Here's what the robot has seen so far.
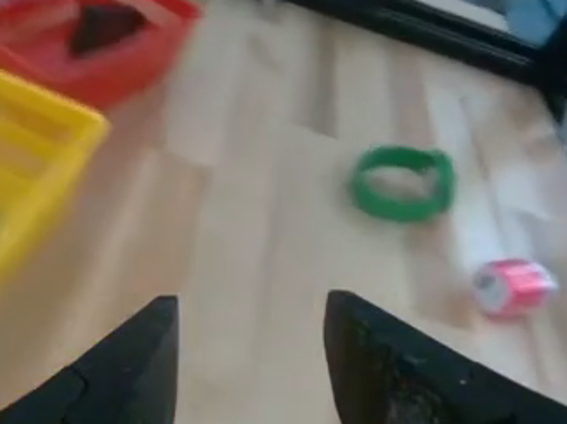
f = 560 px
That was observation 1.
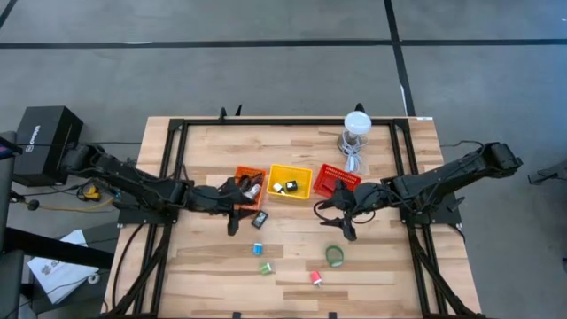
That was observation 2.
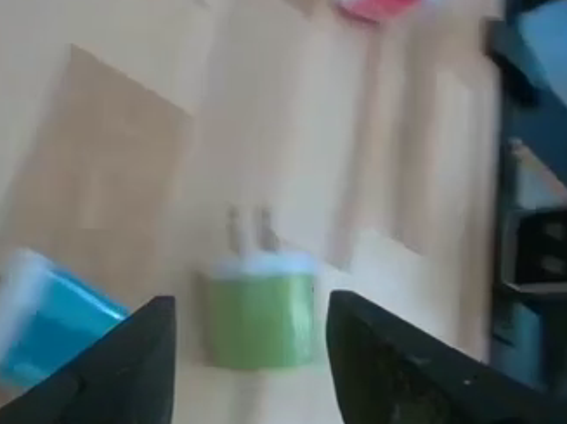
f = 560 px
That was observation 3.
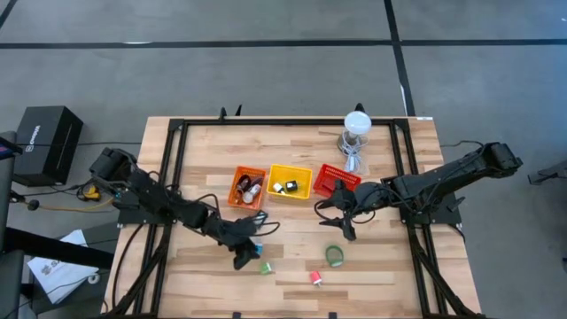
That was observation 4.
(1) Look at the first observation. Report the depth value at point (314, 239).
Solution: 35.9 cm
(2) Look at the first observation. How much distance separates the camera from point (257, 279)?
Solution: 31.9 cm
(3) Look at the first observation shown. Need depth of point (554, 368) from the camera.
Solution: 35.4 cm
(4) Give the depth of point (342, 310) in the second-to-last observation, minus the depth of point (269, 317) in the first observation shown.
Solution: -20.4 cm
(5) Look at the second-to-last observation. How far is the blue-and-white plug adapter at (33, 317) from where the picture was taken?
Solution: 11.6 cm
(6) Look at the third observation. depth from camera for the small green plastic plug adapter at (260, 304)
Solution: 16.2 cm
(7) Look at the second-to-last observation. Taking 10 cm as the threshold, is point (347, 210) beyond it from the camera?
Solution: yes
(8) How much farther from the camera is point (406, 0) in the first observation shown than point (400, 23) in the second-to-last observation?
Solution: 35.0 cm
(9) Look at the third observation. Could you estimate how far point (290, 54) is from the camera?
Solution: 23.4 cm
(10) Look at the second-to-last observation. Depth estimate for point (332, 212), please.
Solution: 23.1 cm
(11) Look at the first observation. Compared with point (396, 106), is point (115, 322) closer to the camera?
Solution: yes
